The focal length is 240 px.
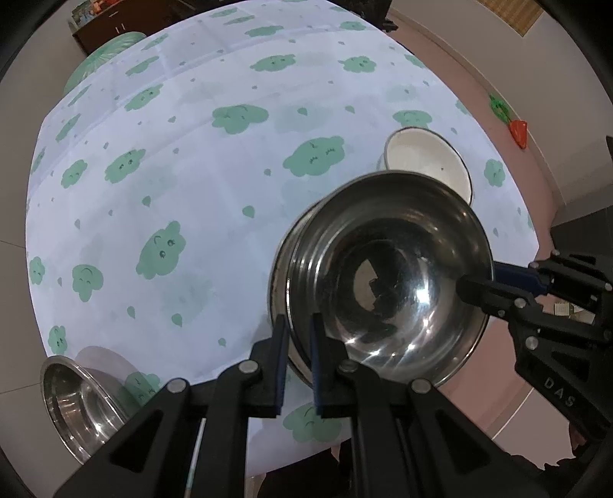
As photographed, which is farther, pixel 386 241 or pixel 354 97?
pixel 354 97

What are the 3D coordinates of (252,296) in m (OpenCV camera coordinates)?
(-0.043, 0.032, 0.209)

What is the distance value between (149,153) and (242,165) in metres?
0.127

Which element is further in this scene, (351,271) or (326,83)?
(326,83)

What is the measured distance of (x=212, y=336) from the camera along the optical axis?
0.202 metres

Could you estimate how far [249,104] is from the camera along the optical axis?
0.771 ft

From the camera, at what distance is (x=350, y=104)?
0.797 ft

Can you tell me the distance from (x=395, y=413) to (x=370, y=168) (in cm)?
23.3

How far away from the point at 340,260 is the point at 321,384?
8.1 cm

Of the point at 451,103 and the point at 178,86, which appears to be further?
the point at 451,103

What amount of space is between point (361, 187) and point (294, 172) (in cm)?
12.4

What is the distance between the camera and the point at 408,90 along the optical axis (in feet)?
0.837

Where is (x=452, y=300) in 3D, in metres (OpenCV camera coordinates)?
(0.101, 0.026, 0.130)

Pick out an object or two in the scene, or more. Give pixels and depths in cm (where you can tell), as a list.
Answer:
- wider cream-lined bowl [276, 276]
- white enamel bowl [424, 156]: 22.7 cm

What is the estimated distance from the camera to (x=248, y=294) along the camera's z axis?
209mm

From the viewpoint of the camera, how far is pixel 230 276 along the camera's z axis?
0.210 metres

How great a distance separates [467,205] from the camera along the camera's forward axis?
4.41 inches

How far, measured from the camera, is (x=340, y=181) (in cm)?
22.8
